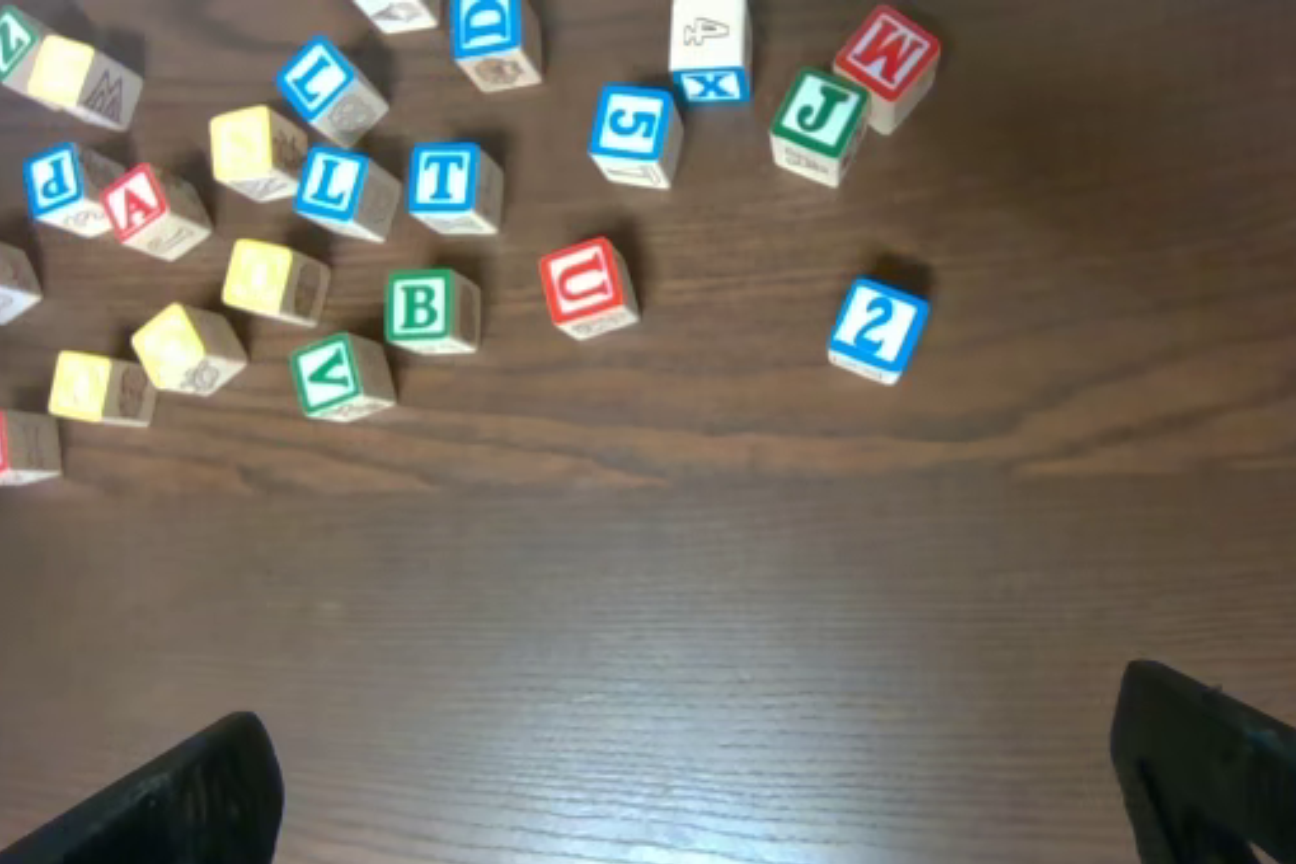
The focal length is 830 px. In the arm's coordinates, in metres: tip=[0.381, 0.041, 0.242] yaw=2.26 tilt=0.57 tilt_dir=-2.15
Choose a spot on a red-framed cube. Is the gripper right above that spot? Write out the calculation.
Red-framed cube: pixel (590, 301)
Going straight down, the gripper lands at: (782, 603)
Error right in the picture ≈ -0.074 m
Error up in the picture ≈ 0.121 m
Picture right, in the arm's axes = (cos(yaw), sin(yaw)) = (cos(2.26), sin(2.26)) = (-0.636, 0.772)
Picture up, in the arm's axes = (-sin(yaw), cos(yaw)) = (-0.772, -0.636)
Move = error right * picture right + error up * picture up = -0.074 * (-0.636, 0.772) + 0.121 * (-0.772, -0.636) = (-0.046, -0.134) m
Target = tip + move = (0.381, 0.041) + (-0.046, -0.134) = (0.335, -0.093) m
Length of the move = sqrt((-0.046)^2 + (-0.134)^2) = 0.142 m
Lined up (within 0.02 m)? 0.142 >= 0.02, so no
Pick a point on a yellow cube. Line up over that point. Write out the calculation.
Yellow cube: pixel (275, 288)
Going straight down, the gripper lands at: (782, 603)
Error right in the picture ≈ -0.218 m
Error up in the picture ≈ 0.135 m
Picture right, in the arm's axes = (cos(yaw), sin(yaw)) = (cos(2.26), sin(2.26)) = (-0.636, 0.772)
Picture up, in the arm's axes = (-sin(yaw), cos(yaw)) = (-0.772, -0.636)
Move = error right * picture right + error up * picture up = -0.218 * (-0.636, 0.772) + 0.135 * (-0.772, -0.636) = (0.034, -0.254) m
Target = tip + move = (0.381, 0.041) + (0.034, -0.254) = (0.415, -0.213) m
Length of the move = sqrt(0.034^2 + (-0.254)^2) = 0.256 m
Lined up before moving (within 0.02 m)? 0.256 >= 0.02, so no
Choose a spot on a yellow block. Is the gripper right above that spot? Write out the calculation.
Yellow block: pixel (82, 372)
Going straight down, the gripper lands at: (782, 603)
Error right in the picture ≈ -0.319 m
Error up in the picture ≈ 0.102 m
Picture right, in the arm's axes = (cos(yaw), sin(yaw)) = (cos(2.26), sin(2.26)) = (-0.636, 0.772)
Picture up, in the arm's axes = (-sin(yaw), cos(yaw)) = (-0.772, -0.636)
Move = error right * picture right + error up * picture up = -0.319 * (-0.636, 0.772) + 0.102 * (-0.772, -0.636) = (0.124, -0.311) m
Target = tip + move = (0.381, 0.041) + (0.124, -0.311) = (0.505, -0.270) m
Length of the move = sqrt(0.124^2 + (-0.311)^2) = 0.335 m
Lined up (within 0.02 m)? 0.335 >= 0.02, so no
